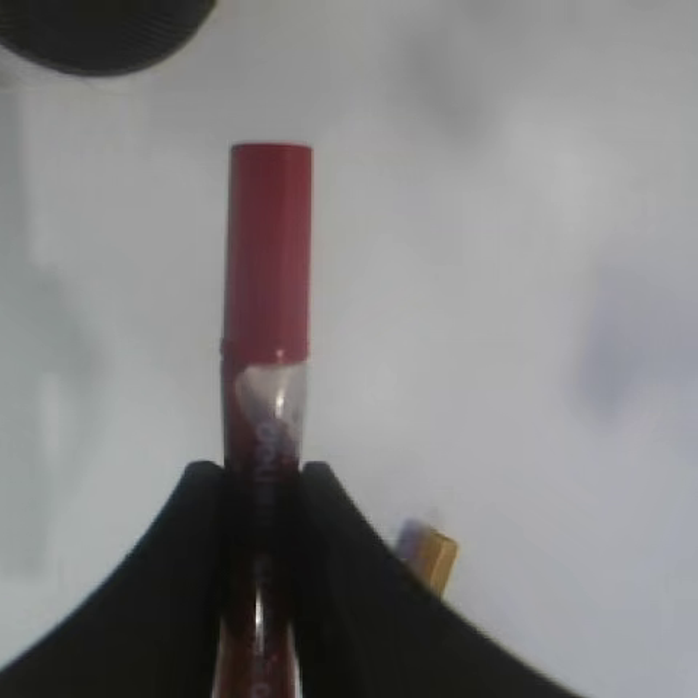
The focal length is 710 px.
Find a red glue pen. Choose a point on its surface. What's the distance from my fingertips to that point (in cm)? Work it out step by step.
Where the fingertips would meet: at (258, 513), depth ≈ 12.0 cm
Red glue pen: at (265, 341), depth ≈ 10.5 cm
Ahead = object depth − fingertip depth = 10.5 − 12.0 = -1.5 cm
Right of the fingertips ≈ 0.1 cm
Down from the fingertips ≈ -2.9 cm
Distance = √(ahead² + right² + down²) = √((-1.5)² + 0.1² + (-2.9)²) = 3.3 cm
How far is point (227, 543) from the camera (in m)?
0.11
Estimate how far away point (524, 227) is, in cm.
23.5
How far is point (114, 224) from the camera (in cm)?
20.3
